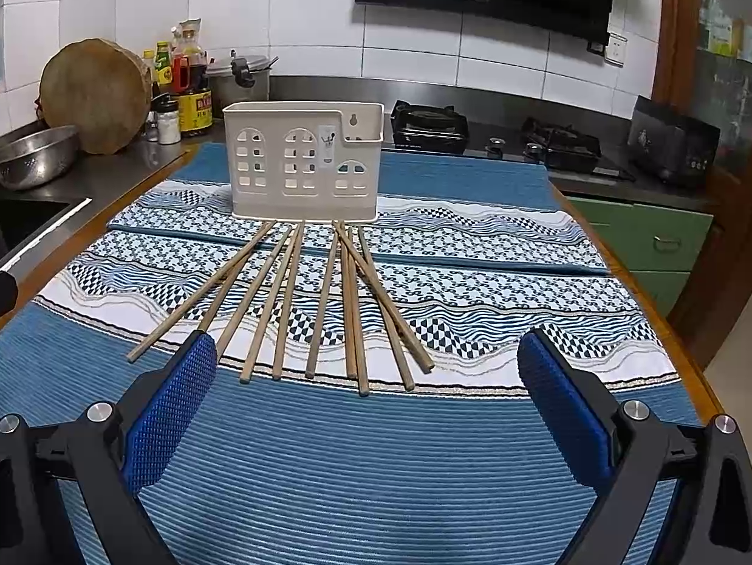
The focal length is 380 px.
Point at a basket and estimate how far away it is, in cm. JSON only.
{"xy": [299, 159], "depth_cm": 43.5}
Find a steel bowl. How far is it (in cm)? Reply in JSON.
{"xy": [50, 148], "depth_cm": 57.7}
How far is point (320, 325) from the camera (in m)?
0.313
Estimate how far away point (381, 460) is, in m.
0.207
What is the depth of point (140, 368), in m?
0.252
